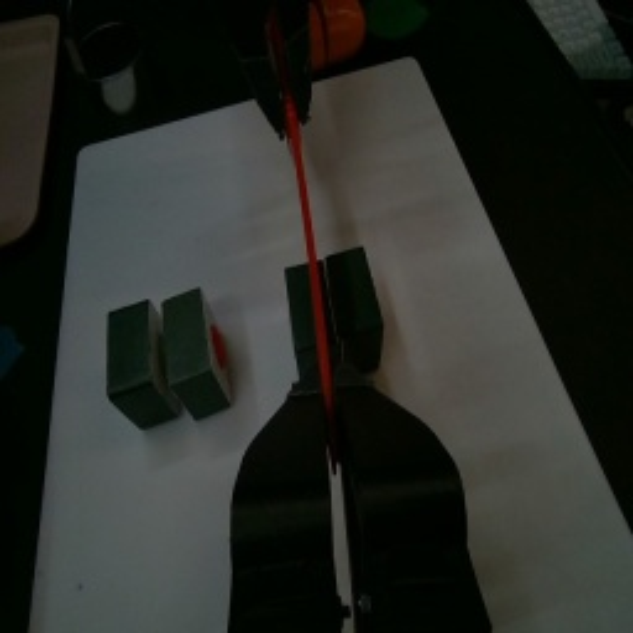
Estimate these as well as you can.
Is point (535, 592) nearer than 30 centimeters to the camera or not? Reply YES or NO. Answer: YES
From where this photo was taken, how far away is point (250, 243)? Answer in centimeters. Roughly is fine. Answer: Roughly 25 centimeters from the viewpoint.
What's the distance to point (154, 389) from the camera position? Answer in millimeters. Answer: Roughly 180 millimeters from the viewpoint.
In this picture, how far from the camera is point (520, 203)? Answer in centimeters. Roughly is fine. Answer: Looks like 24 centimeters.
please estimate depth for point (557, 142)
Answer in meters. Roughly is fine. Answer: The camera is 0.26 meters from point (557, 142).
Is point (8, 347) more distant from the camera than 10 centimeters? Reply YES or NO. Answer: YES
